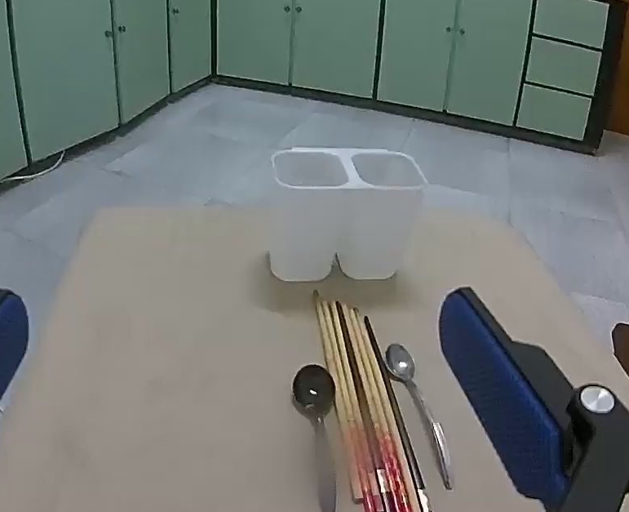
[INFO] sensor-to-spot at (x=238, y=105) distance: 2.39 meters
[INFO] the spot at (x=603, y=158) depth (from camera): 2.22 meters
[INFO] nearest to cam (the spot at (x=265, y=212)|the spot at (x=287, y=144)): the spot at (x=265, y=212)
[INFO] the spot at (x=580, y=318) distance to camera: 0.50 meters
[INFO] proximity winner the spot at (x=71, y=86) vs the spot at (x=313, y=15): the spot at (x=71, y=86)
